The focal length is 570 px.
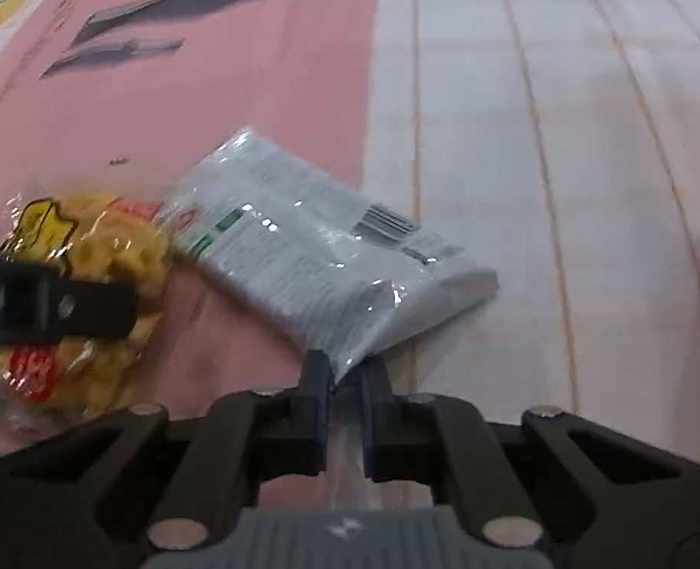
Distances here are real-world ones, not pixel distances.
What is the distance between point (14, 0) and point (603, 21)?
0.488 m

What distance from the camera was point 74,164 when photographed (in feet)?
0.828

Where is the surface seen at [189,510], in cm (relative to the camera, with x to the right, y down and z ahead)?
(-1.9, 2.7, 6.2)

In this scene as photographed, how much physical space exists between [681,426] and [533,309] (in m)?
0.061

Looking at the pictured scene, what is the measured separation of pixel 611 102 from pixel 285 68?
0.500 feet

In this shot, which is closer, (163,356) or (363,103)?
(163,356)

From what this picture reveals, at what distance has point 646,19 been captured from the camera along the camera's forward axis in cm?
24.0

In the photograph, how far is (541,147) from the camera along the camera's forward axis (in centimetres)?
20.7

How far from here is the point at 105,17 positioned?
0.335 m

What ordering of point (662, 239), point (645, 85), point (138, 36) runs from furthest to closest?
point (138, 36) > point (645, 85) > point (662, 239)

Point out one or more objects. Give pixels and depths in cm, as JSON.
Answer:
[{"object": "grey packet", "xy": [326, 237], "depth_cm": 16.4}]

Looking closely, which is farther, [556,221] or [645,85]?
[645,85]

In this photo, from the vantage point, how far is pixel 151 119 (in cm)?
25.8

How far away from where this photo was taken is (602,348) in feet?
0.532

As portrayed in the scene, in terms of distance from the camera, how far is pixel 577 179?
19.6 centimetres

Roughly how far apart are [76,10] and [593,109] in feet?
1.195

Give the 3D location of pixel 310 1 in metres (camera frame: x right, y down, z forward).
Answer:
(-0.023, -0.158, 0.292)

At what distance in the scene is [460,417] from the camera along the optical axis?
3.51 inches
